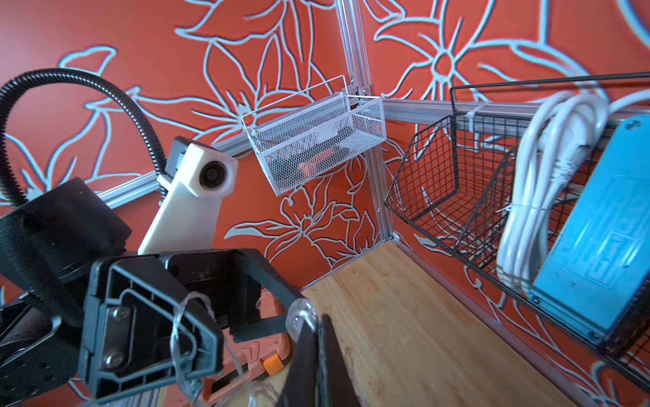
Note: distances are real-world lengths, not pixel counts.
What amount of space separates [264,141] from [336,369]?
486 millimetres

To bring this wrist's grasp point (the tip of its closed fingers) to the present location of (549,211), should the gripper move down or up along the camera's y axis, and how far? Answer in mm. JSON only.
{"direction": "up", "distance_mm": 39}

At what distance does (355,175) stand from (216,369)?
1.951ft

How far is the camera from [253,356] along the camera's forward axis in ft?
1.625

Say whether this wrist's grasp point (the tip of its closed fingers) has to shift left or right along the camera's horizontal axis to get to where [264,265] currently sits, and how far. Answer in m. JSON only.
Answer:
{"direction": "left", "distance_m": 0.035}

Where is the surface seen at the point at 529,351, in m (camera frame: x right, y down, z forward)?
(0.382, 0.257, 0.409)

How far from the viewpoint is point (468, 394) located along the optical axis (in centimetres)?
38.4

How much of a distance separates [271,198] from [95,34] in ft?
1.361

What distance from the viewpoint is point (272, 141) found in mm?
513

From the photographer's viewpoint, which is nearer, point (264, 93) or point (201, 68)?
point (201, 68)

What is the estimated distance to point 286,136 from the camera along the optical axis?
0.522 m

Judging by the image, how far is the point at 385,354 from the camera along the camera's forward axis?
47.0cm

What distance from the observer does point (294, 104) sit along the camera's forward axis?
533mm

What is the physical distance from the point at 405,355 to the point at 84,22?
2.602 feet

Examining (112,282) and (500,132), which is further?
(500,132)

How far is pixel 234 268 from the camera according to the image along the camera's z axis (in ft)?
0.537

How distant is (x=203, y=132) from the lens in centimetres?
48.3

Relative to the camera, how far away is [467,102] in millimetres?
339

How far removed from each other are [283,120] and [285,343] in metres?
0.458

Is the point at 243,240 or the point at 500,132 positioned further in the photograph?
the point at 243,240

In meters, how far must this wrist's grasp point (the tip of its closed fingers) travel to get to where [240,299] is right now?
0.086

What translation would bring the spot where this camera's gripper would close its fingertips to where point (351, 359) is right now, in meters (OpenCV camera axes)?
(0.071, 0.268, 0.388)

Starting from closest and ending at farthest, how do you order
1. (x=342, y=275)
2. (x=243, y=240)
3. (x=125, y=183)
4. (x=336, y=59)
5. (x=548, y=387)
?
(x=548, y=387) → (x=125, y=183) → (x=336, y=59) → (x=243, y=240) → (x=342, y=275)

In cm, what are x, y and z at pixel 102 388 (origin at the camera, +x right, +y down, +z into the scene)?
(-11.4, 9.4, 12.0)

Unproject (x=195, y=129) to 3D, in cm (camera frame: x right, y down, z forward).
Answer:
(-25.6, -13.4, 47.6)

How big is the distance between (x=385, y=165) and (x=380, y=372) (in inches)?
17.89

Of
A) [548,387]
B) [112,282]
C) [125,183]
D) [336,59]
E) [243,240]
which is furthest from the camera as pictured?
[243,240]
